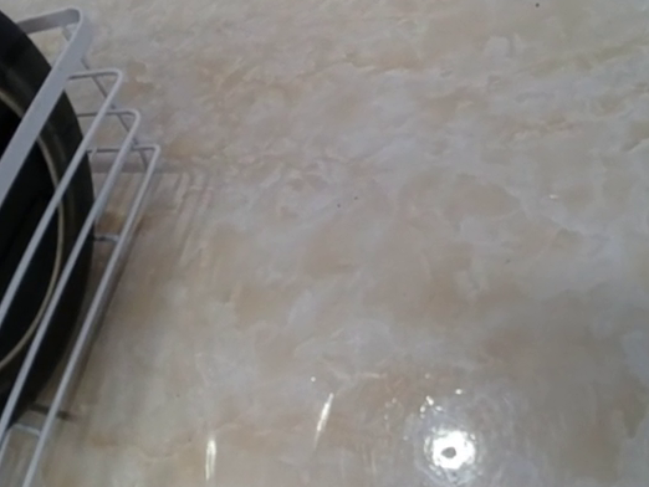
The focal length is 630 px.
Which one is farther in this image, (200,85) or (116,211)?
(200,85)

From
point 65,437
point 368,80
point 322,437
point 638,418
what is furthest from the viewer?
point 368,80

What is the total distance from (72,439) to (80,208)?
0.12 metres

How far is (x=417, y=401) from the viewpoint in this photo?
253 mm

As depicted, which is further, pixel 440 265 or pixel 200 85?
pixel 200 85

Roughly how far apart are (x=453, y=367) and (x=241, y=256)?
0.12 metres

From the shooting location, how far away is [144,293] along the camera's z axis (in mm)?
336

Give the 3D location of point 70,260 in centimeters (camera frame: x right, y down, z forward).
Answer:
(-12.3, 0.9, 29.5)

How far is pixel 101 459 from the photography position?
295 millimetres

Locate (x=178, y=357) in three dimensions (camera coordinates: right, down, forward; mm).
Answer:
(-72, 56, 307)

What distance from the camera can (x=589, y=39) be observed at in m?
0.31

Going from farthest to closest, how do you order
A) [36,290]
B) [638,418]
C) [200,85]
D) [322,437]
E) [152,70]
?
[152,70] > [200,85] > [36,290] > [322,437] > [638,418]

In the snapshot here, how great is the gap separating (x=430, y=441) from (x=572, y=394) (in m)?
0.06

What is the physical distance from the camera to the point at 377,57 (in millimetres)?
359

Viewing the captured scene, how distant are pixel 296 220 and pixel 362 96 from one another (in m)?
0.08

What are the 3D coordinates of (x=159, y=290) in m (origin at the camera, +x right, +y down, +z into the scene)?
(-0.088, 0.025, 0.334)

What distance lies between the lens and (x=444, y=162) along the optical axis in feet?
1.00

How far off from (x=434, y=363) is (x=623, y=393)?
76 mm

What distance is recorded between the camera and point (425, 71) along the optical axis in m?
0.34

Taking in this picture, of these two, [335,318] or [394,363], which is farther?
[335,318]

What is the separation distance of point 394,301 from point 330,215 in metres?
0.06

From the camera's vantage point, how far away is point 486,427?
0.778 ft

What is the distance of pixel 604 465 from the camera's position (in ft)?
0.70
